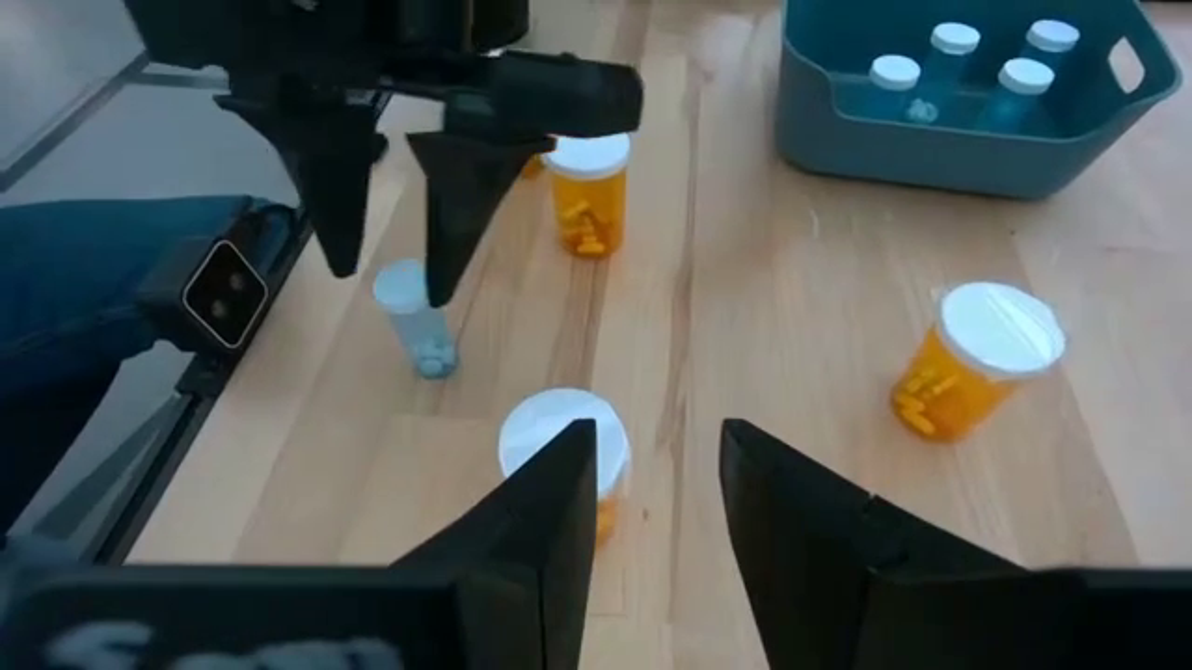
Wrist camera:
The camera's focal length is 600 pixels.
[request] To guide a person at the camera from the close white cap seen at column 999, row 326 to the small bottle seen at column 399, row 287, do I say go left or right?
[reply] left
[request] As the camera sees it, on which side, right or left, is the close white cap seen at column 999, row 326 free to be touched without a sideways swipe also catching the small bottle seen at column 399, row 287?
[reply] right
